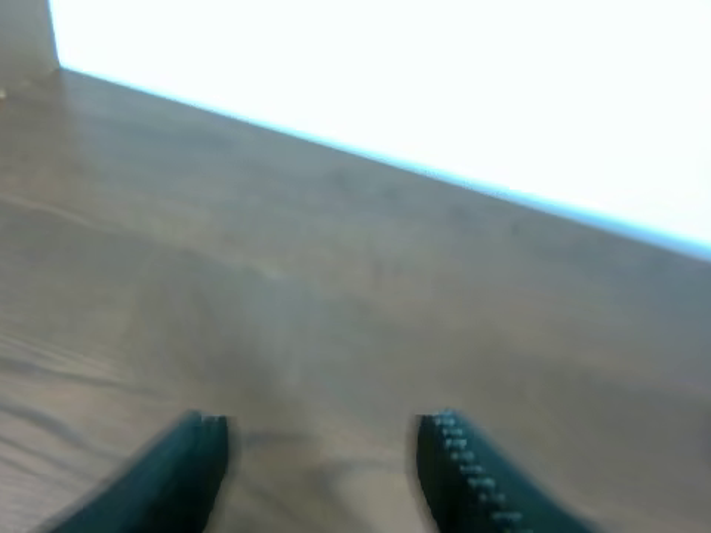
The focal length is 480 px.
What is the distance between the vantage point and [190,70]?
769mm

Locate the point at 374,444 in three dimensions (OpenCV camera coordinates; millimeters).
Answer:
(16, 164, 444)

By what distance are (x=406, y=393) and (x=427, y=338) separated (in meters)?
0.08

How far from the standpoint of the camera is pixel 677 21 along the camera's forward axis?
648mm

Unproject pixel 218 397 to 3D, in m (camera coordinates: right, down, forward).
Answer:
(-0.127, 0.121, 0.436)

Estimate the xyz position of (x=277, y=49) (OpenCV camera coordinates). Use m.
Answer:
(-0.121, -0.334, 0.732)

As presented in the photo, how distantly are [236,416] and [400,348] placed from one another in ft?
0.64

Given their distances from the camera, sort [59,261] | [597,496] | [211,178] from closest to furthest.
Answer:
1. [597,496]
2. [59,261]
3. [211,178]

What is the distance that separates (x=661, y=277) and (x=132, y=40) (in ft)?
2.98

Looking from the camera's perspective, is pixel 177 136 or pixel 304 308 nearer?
pixel 304 308

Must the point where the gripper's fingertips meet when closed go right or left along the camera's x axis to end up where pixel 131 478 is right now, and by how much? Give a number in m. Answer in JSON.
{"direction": "left", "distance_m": 0.024}

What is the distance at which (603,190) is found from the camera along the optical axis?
2.662ft

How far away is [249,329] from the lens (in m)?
0.50

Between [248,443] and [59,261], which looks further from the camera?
[59,261]

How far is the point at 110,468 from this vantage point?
36.9cm

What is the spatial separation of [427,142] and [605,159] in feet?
0.91

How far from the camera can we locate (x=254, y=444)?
0.41m

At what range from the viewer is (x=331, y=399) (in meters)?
0.47

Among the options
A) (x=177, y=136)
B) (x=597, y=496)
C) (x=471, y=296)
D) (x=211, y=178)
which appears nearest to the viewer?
(x=597, y=496)

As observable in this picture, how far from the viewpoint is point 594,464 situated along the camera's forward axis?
490mm

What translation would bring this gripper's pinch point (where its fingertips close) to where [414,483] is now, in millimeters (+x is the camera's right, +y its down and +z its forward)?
(58, 158, 332)

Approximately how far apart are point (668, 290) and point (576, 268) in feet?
0.47

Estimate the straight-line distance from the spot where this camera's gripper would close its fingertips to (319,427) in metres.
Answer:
0.37

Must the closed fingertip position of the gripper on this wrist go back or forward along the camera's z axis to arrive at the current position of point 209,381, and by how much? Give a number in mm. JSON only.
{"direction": "forward", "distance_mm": 350}

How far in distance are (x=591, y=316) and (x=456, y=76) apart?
15.36 inches

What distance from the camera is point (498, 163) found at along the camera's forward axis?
0.80 metres
